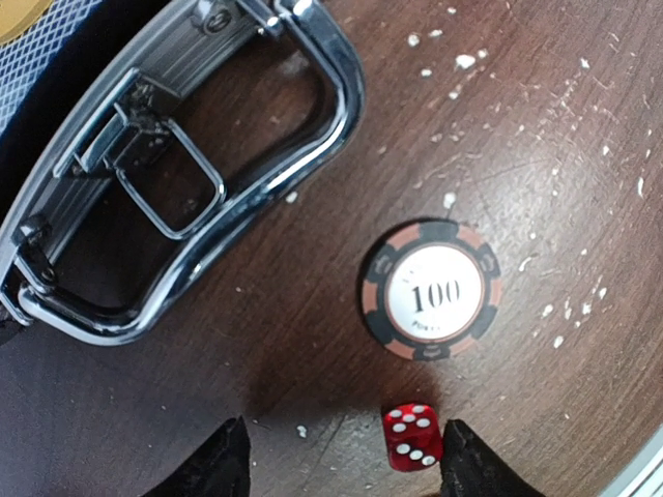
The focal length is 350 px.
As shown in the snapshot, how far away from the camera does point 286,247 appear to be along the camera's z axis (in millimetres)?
91

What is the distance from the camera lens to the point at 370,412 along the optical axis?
101 mm

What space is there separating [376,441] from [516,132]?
0.104m

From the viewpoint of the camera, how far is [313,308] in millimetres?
94

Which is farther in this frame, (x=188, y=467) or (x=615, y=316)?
(x=615, y=316)

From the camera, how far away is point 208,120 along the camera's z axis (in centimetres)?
8.4

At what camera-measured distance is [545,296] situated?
0.310 ft

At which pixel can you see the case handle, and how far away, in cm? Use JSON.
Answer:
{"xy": [338, 122], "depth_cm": 7.5}

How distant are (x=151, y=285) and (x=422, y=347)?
3.00 inches

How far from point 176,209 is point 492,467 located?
0.338 feet

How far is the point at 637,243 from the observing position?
9.2 cm

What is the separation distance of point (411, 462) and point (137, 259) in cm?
9.8

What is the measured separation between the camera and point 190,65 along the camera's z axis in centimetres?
6.8

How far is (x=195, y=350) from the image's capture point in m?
0.096

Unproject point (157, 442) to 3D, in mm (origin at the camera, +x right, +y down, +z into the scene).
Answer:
(-67, 67, 103)

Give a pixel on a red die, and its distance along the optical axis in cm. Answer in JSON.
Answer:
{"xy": [414, 437], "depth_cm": 8.8}

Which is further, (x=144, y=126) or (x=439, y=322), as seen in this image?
(x=439, y=322)

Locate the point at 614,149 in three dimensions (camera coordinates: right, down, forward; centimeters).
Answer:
(9.0, -3.6, 8.6)
